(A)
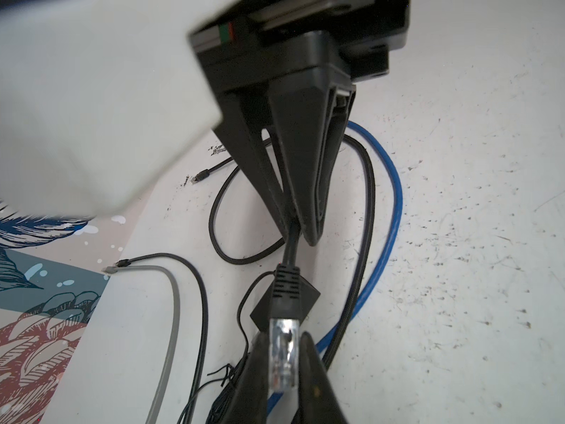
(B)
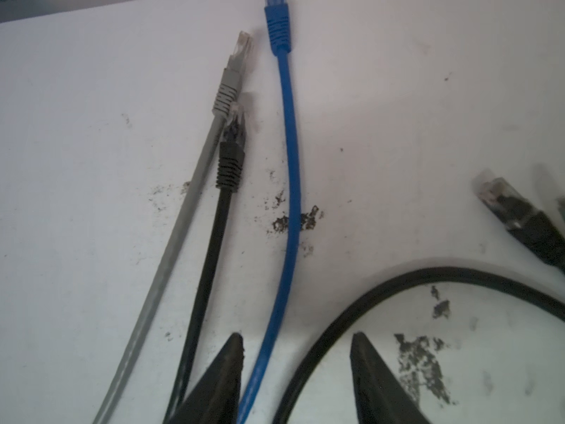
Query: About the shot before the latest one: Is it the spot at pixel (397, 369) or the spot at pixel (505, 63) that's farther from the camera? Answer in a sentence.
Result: Out of the spot at pixel (397, 369) and the spot at pixel (505, 63), the one further from the camera is the spot at pixel (505, 63).
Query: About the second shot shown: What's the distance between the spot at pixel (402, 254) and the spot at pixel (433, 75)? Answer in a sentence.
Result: As the crow flies, the spot at pixel (402, 254) to the spot at pixel (433, 75) is 93 mm.
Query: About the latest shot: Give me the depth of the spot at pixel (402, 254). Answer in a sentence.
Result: Relative to the camera, the spot at pixel (402, 254) sits at a depth of 116 mm.
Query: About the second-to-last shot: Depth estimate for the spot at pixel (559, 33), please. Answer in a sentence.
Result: From where the picture was taken, the spot at pixel (559, 33) is about 193 mm away.
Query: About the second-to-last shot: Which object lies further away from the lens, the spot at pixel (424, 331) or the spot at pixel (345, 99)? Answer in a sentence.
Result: Comparing how far the spot at pixel (424, 331) and the spot at pixel (345, 99) are from the camera, the farther is the spot at pixel (424, 331).
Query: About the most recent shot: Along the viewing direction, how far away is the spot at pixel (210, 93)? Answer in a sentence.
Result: The spot at pixel (210, 93) is at a depth of 140 mm.
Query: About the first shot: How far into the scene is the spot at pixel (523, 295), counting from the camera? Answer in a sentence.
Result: The spot at pixel (523, 295) is at a depth of 138 mm.
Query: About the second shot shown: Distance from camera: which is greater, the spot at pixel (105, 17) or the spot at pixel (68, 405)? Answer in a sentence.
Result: Between the spot at pixel (105, 17) and the spot at pixel (68, 405), the greater distance from the camera belongs to the spot at pixel (105, 17).
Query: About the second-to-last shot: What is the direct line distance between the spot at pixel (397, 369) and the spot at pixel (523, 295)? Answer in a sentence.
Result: The straight-line distance between the spot at pixel (397, 369) and the spot at pixel (523, 295) is 84 mm.
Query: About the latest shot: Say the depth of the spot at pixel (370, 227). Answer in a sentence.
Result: The spot at pixel (370, 227) lies at roughly 120 mm from the camera.
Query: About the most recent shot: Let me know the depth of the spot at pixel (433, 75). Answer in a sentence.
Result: The spot at pixel (433, 75) has a depth from the camera of 124 mm.
